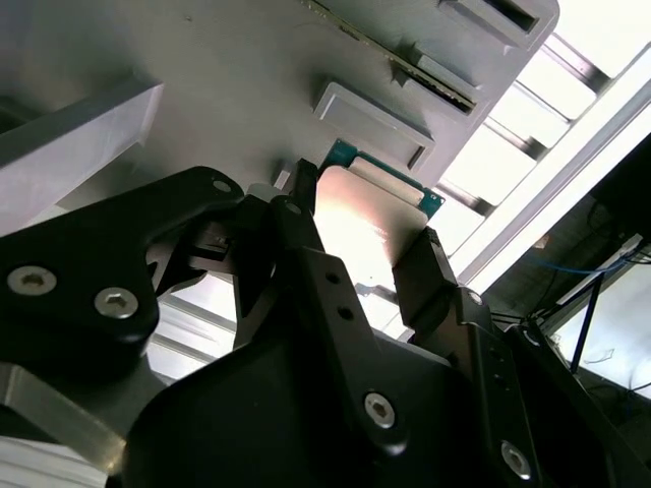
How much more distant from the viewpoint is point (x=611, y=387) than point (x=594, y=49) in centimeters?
130.5 centimeters.
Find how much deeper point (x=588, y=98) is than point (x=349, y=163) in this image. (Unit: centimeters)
5.0 centimeters.
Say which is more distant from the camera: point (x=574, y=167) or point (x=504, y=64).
Point (x=574, y=167).
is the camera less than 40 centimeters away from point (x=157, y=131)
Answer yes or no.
Yes.
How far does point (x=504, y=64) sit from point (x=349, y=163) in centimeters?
9.5 centimeters.
